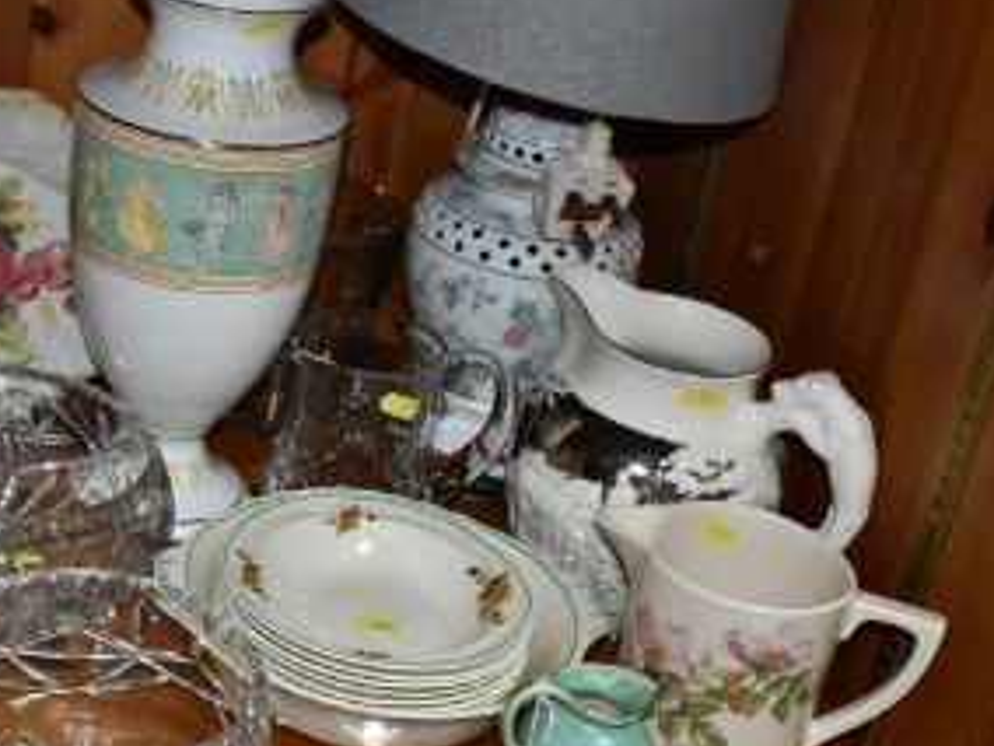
distance from the point at <320, 506> to the white ceramic jug at <666, 425>?
a: 0.19 m b: 0.10 m
Answer: a
From the camera, how far is the white ceramic jug at <666, 425>?
a: 6.29 m b: 3.92 m c: 2.44 m d: 1.52 m
Answer: d
Give the depth of the floral pattern mug at <743, 649> relative to the camera.
a: 2.20 m b: 1.43 m
Answer: b
What distance separates the point at <320, 506> from the camera?
a: 0.18 m b: 0.77 m c: 1.58 m d: 0.37 m
Answer: c
depth of the point at <743, 520>
a: 1.04 m b: 1.51 m
Answer: b
From this vantage point, how far off is the point at <225, 264>?
a: 1.04 m b: 1.54 m
Answer: b
How far is the point at <264, 103> from me, looking through this camera?
a: 0.60 m b: 1.53 m c: 0.95 m
Answer: b
How much distance lies between the floral pattern mug at <743, 649> and the point at <743, 520>, point to point?
a: 0.11 m b: 0.91 m c: 0.22 m d: 0.44 m
Answer: a
